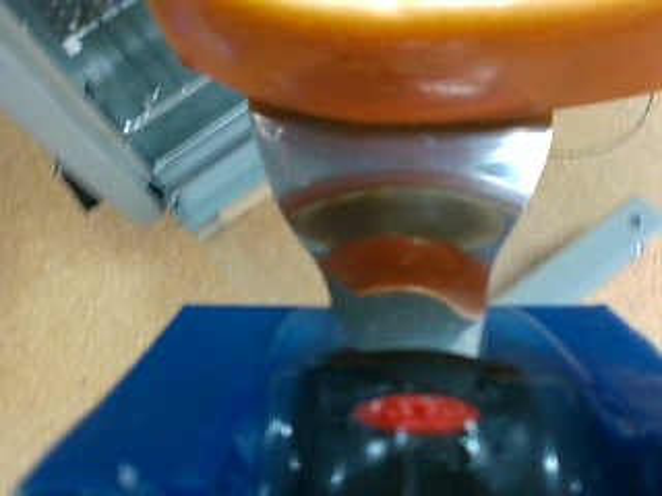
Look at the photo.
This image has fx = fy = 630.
### Where along the depth axis is the oven at x=145, y=125, counting from the camera? No need to be exact.
298mm

### Tell which is farther away: the spot at pixel x=61, y=85 or the spot at pixel x=251, y=228.
The spot at pixel x=251, y=228

### depth of the spot at pixel x=572, y=222
No need to be exact.
399mm

### The spot at pixel x=98, y=164 and the spot at pixel x=259, y=201: which is further from the camera?
The spot at pixel x=259, y=201

### I'd like the distance from the camera to the spot at pixel x=75, y=222. No need to be exact.
424mm

### In this picture, how far from the camera is the spot at pixel x=118, y=373? No need to be exact.
391mm

### Not the pixel distance, the real one: how far is the spot at pixel x=251, y=228 from the oven at x=145, y=125? No need to be exact.
129mm

